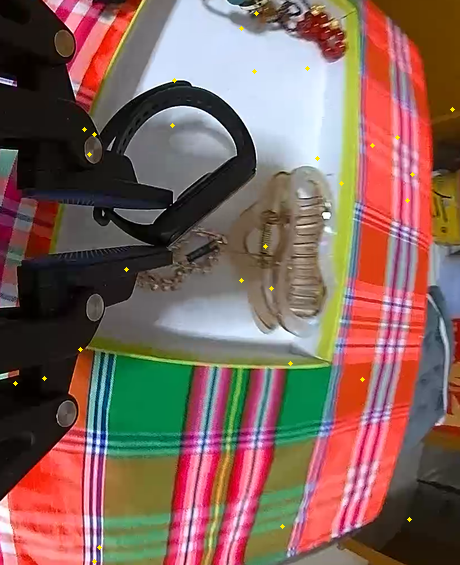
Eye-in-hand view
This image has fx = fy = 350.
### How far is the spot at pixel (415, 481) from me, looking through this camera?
1352mm

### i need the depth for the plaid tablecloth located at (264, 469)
207mm

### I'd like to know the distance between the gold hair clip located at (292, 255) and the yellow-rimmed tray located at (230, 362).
60mm

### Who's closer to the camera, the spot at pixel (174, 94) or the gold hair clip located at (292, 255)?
The spot at pixel (174, 94)

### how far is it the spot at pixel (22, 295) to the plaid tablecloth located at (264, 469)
196mm

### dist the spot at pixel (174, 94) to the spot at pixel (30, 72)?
70mm

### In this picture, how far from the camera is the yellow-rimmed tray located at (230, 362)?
157mm

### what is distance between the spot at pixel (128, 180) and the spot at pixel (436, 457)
1800mm

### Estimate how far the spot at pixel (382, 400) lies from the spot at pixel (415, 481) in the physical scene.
1622mm

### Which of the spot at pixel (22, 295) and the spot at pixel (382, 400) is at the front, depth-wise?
The spot at pixel (22, 295)

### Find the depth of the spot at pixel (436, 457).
1293mm

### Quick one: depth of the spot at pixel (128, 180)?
94mm

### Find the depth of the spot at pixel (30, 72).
59mm

